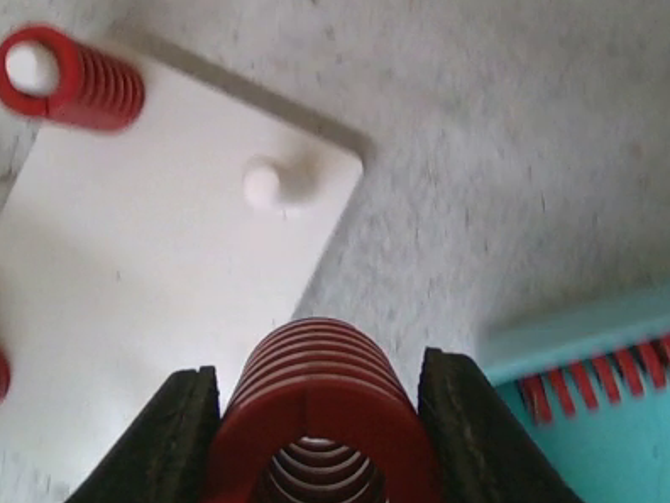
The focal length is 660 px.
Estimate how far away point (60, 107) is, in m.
0.200
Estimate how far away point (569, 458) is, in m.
0.234
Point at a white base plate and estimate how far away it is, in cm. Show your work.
Pixel: (129, 270)
Edge pixels: (45, 470), (228, 97)
Apparent span = √((228 − 45)² + (470 − 97)²) = 415 px
Physical span ≈ 15.5 cm
Depth = focal length × physical span / apparent span = 660 × 15.5 / 415 = 24.7 cm
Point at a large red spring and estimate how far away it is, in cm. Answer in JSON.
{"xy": [320, 469], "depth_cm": 9.8}
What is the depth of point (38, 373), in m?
0.246
